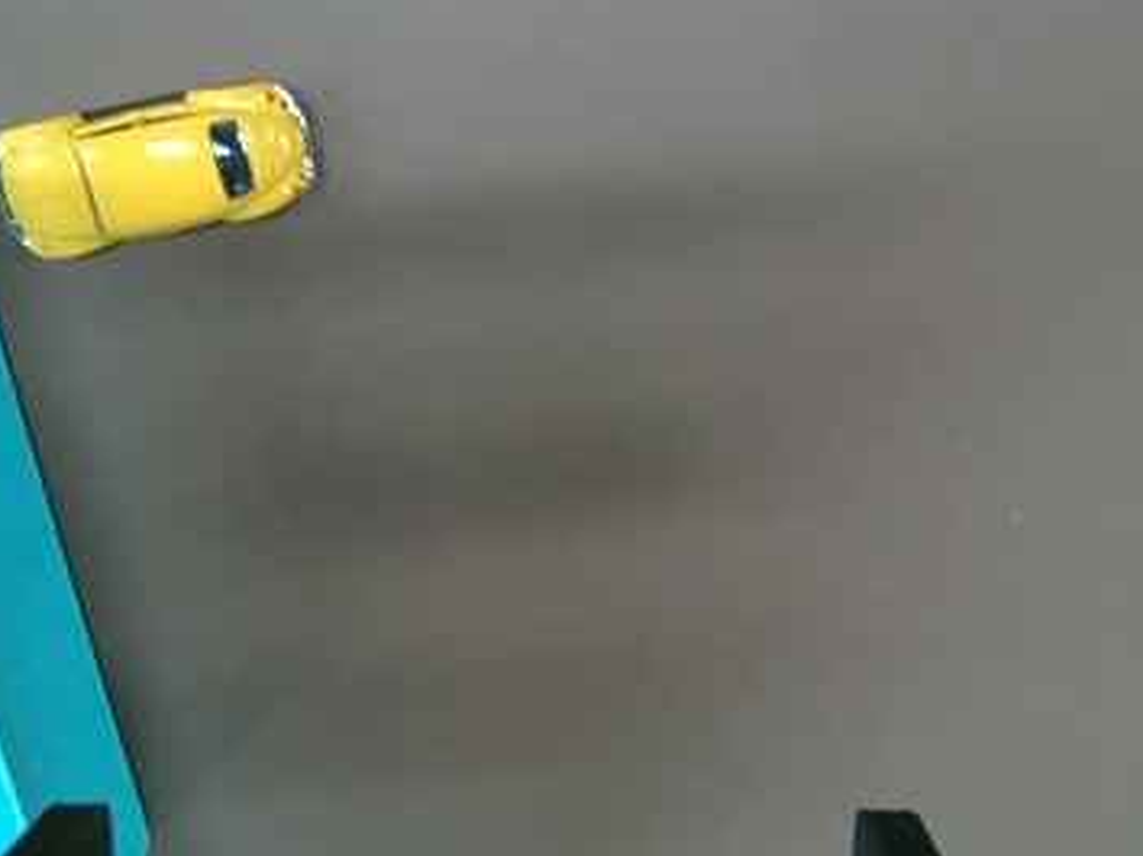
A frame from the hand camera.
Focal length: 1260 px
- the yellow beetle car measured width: 45 mm
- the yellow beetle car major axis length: 107 mm
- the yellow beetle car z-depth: 414 mm
